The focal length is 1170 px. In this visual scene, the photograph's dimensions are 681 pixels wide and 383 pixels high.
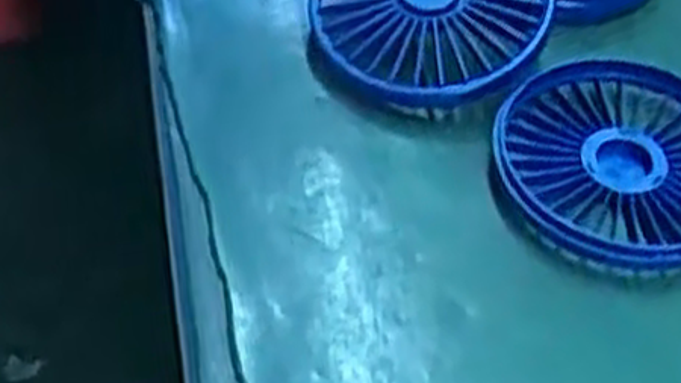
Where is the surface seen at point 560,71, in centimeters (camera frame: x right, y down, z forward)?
(7.9, -4.3, 41.9)

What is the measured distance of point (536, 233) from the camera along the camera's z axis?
382 mm

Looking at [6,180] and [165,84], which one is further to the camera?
[6,180]

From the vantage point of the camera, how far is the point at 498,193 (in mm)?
395

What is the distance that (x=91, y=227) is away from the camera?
1233mm

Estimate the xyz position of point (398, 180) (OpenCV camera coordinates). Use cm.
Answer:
(2.0, -0.4, 39.9)

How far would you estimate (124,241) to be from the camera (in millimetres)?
1218

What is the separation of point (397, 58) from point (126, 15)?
1.011 meters

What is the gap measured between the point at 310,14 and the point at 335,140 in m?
0.061

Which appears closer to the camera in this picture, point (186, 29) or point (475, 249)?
point (475, 249)

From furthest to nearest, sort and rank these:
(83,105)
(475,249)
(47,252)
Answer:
(83,105) → (47,252) → (475,249)

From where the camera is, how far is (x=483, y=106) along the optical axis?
41.5cm

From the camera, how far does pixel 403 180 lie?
39.9 centimetres

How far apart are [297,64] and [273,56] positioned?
0.010m

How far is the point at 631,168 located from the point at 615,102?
35mm

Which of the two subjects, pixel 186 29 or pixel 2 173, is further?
pixel 2 173

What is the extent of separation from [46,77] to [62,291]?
29.4 cm

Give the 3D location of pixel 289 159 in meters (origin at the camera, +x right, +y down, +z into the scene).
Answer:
(-0.017, -0.011, 0.400)

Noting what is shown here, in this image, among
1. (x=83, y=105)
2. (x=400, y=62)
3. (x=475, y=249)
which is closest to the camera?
(x=475, y=249)

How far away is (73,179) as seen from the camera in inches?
50.71

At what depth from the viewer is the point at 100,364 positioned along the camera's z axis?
1136 millimetres

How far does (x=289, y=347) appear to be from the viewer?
35.1 centimetres

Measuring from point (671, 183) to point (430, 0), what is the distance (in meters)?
0.107
